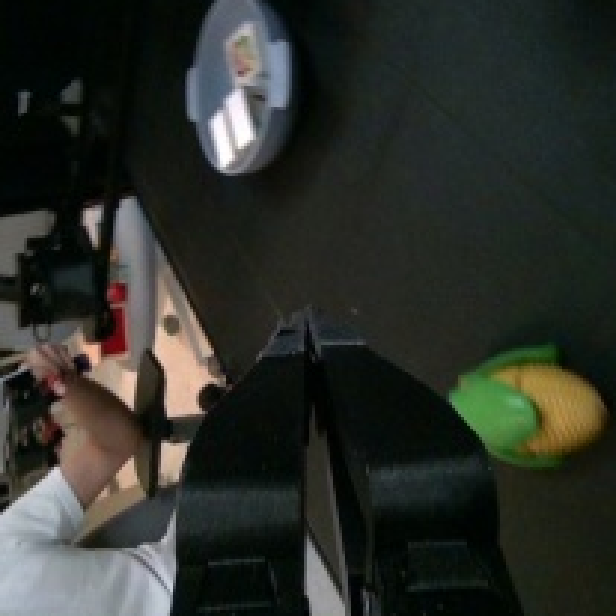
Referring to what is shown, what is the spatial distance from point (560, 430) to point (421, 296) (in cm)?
12.4

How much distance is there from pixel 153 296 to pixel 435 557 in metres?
1.448

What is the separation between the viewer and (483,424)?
271 millimetres

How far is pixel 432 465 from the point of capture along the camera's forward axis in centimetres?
7.4

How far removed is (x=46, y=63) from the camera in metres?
0.784

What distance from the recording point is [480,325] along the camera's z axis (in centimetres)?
31.8

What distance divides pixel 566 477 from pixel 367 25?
0.280 metres

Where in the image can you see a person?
(40,510)

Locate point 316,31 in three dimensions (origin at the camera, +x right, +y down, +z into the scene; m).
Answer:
(0.008, -0.187, 0.411)

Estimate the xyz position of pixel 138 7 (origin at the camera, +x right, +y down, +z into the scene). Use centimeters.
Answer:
(-26.0, -34.6, 68.8)

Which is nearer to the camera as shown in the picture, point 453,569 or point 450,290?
point 453,569

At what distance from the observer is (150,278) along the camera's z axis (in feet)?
4.574

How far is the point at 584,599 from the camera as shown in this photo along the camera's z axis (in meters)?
0.284

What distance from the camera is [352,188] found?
1.292ft

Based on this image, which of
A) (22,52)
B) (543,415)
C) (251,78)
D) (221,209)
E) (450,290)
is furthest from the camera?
(22,52)

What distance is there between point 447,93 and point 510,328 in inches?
4.97

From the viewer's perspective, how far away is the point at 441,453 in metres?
0.075

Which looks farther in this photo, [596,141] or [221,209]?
[221,209]
